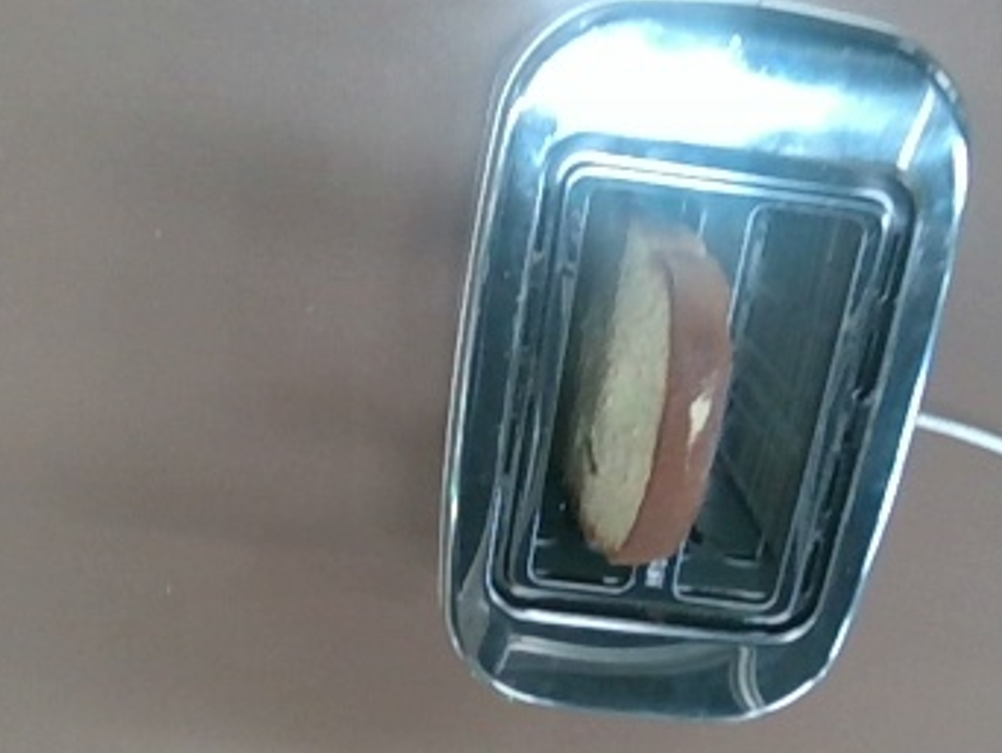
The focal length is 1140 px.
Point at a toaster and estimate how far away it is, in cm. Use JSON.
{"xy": [701, 68], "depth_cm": 33.9}
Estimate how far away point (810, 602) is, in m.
0.408
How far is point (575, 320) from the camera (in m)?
0.385
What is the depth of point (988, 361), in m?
0.557
